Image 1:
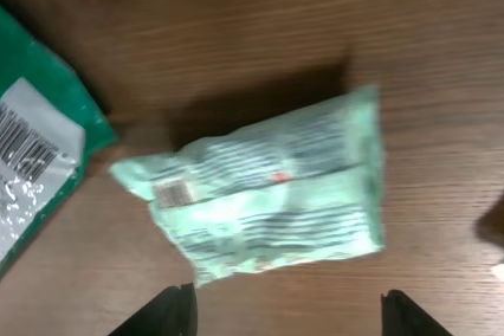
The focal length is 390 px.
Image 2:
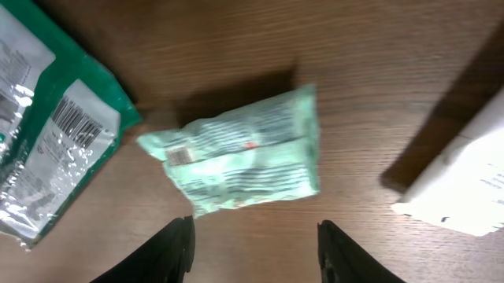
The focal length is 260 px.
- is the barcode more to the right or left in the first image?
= left
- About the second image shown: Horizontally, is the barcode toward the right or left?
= left
